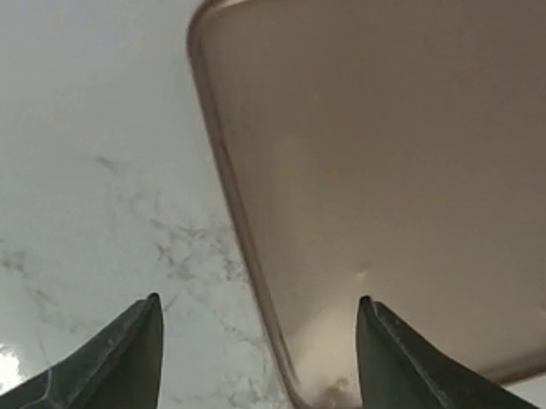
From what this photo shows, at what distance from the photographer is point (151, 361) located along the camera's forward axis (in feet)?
0.43

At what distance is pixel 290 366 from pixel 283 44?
0.13 meters

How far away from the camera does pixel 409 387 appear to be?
95mm

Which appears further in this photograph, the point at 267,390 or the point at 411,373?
the point at 267,390

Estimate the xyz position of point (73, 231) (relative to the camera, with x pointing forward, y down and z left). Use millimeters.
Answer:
(278, 11, 82)

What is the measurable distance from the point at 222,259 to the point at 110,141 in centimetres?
6.7

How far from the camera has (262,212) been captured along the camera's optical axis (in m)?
0.28

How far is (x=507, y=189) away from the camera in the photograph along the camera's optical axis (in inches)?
11.32

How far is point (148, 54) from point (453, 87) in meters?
0.13

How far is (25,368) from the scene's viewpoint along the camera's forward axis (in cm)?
27.7

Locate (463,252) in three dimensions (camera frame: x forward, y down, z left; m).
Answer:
(0.287, 0.020, -0.081)

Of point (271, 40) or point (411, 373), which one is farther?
point (271, 40)

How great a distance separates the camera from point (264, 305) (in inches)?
11.05

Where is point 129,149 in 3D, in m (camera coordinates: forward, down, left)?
(0.279, -0.022, 0.059)

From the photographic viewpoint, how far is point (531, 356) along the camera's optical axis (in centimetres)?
28.8

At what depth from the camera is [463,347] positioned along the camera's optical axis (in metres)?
0.29

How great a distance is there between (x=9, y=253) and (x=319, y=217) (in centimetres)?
12.9

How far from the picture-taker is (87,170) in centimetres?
27.8

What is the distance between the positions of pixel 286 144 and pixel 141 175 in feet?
0.20

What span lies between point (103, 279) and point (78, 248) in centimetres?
1.6

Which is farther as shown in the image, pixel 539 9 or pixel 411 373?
pixel 539 9
